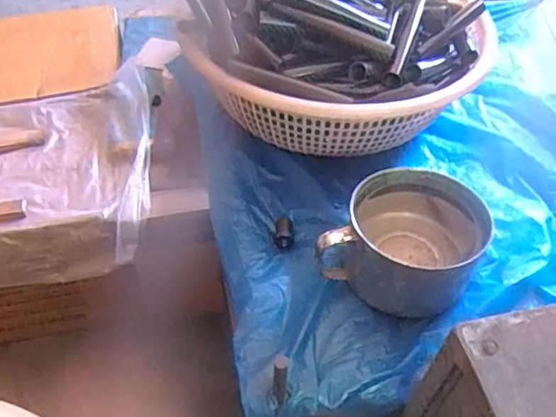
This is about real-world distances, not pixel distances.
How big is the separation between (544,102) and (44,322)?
1.20m

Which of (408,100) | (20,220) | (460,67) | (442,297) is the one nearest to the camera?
(442,297)

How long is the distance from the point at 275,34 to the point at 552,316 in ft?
1.51

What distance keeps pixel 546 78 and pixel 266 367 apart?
0.65 meters

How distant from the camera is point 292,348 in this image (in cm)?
53.9

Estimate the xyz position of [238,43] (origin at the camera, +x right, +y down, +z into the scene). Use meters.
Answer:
(-0.049, -0.200, 0.693)

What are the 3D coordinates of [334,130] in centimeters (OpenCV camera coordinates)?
(6.6, -9.1, 66.4)

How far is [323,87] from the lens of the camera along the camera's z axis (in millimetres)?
662

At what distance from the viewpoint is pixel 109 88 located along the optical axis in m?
1.41

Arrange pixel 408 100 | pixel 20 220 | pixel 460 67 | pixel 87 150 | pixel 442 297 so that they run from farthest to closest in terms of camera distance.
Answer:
pixel 87 150
pixel 20 220
pixel 460 67
pixel 408 100
pixel 442 297

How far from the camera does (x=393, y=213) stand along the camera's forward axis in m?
0.63

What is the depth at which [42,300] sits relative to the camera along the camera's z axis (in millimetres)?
1344

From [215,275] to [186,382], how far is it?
293mm

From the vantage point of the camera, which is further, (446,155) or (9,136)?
(9,136)

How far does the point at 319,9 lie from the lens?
0.68 metres

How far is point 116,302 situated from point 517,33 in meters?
1.05

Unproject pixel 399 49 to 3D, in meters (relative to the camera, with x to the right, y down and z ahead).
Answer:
(0.140, -0.183, 0.659)

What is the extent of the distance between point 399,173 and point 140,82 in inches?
37.41

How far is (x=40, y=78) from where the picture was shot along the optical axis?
153.9cm

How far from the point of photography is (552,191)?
693 millimetres

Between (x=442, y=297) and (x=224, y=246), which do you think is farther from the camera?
(x=224, y=246)

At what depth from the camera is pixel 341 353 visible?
542 mm

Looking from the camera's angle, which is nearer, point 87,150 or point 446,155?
point 446,155
